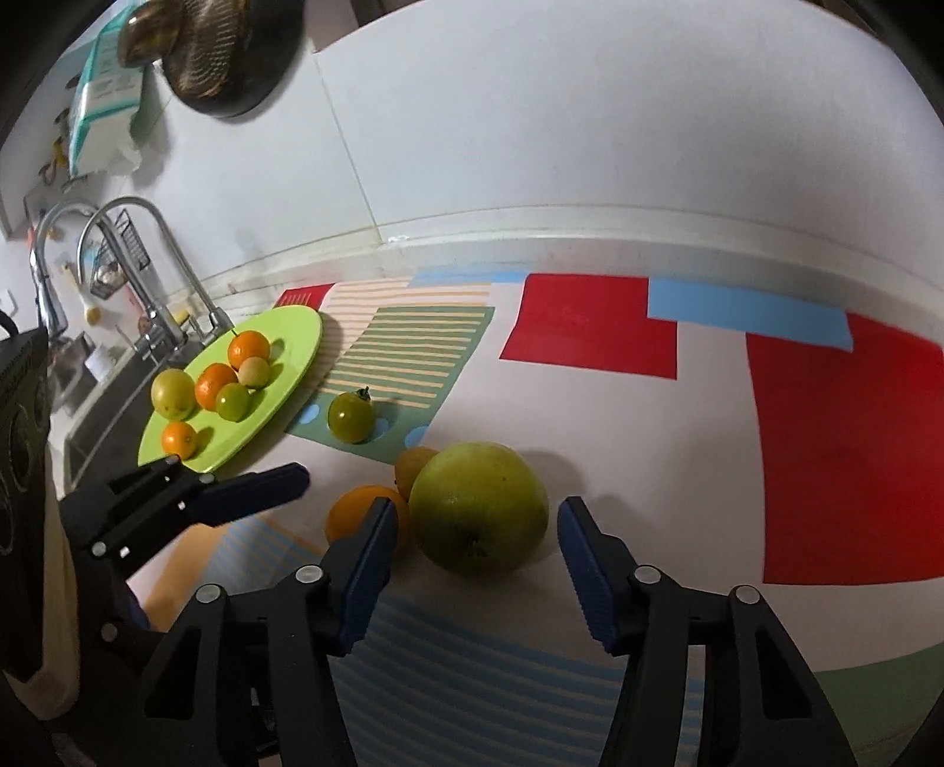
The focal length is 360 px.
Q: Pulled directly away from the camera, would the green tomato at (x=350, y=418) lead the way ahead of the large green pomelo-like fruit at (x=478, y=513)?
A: yes
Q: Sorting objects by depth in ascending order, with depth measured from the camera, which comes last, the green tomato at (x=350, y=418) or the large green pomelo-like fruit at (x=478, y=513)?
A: the green tomato
